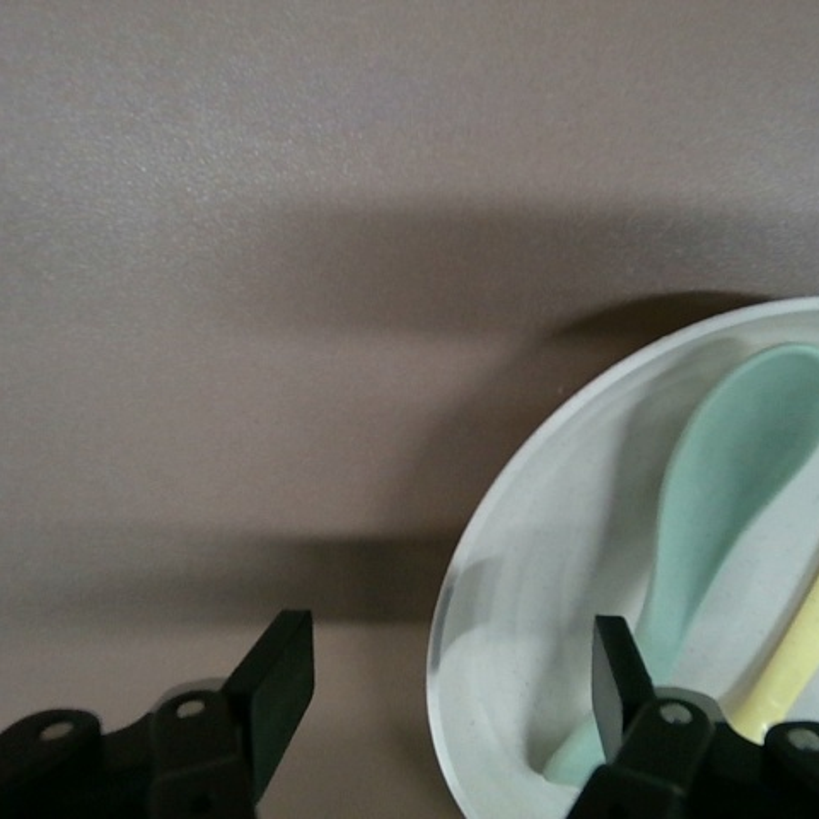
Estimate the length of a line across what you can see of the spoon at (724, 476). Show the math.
Physical span: about 8.0 cm
Edge pixels: (645, 600), (808, 347)
Span in the image = sqrt((808 - 645)^2 + (600 - 347)^2) = 301 px
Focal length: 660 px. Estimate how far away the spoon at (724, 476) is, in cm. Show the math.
Distance = focal length * physical span / span in the image = 660 * 8.0 / 301 = 17.5 cm
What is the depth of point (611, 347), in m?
0.178
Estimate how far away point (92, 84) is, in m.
0.144
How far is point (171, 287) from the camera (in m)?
0.158
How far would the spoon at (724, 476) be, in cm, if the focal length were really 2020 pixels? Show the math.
Distance = focal length * physical span / span in the image = 2020 * 8.0 / 301 = 53.7 cm
